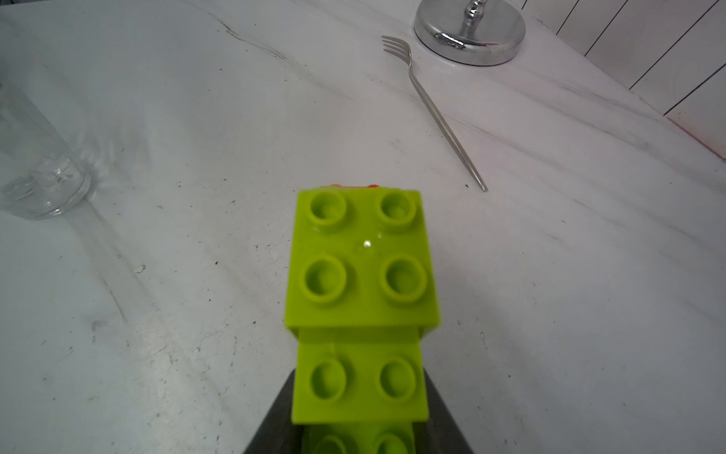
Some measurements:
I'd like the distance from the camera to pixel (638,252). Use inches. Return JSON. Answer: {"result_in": 9.2}
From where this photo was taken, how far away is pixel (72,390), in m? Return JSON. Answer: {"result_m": 0.150}
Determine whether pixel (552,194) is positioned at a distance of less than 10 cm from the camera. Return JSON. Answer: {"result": false}
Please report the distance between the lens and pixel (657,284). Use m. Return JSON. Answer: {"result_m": 0.220}
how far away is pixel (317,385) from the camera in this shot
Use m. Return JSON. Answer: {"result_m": 0.065}
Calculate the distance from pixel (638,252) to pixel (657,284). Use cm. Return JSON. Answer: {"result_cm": 2.6}
